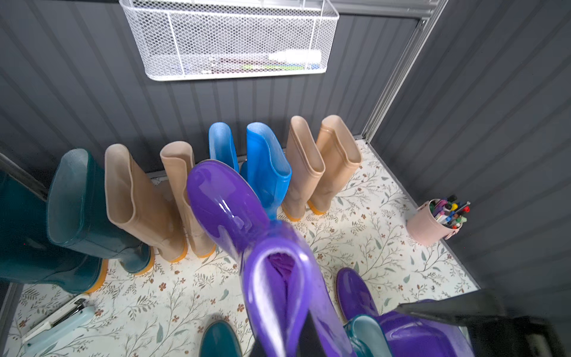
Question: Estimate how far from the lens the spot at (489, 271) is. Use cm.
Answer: Somewhere near 59.6 centimeters.

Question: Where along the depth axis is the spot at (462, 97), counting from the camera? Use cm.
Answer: The spot at (462, 97) sits about 57.6 centimeters away.

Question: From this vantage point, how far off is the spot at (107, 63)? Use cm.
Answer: That's 43.6 centimeters.

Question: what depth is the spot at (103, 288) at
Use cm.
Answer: Approximately 47.0 centimeters.

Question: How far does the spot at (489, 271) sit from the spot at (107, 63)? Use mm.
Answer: About 1129 millimeters, straight-line.

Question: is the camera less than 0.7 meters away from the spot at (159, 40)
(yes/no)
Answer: Yes

